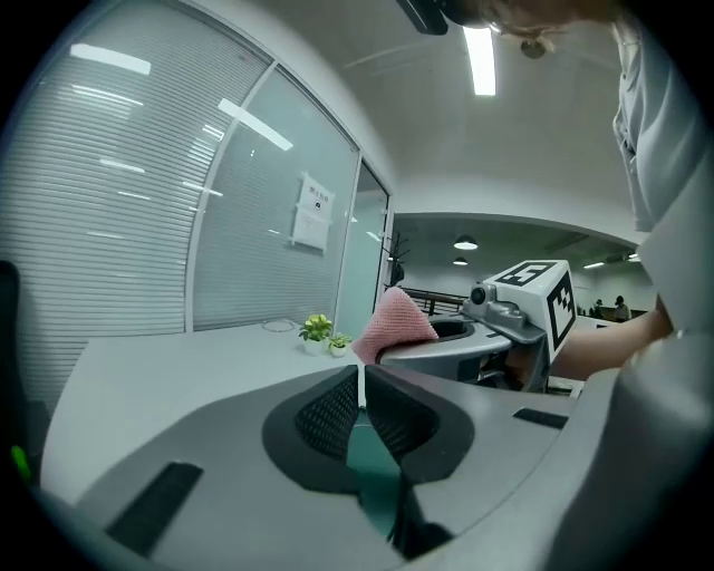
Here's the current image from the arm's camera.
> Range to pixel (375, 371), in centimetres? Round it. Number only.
10
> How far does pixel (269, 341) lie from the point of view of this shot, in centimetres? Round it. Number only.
64
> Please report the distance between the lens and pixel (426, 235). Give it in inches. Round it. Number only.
134
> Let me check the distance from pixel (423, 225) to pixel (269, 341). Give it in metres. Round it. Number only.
3.29
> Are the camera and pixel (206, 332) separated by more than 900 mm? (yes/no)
no
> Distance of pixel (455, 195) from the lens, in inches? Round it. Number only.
77
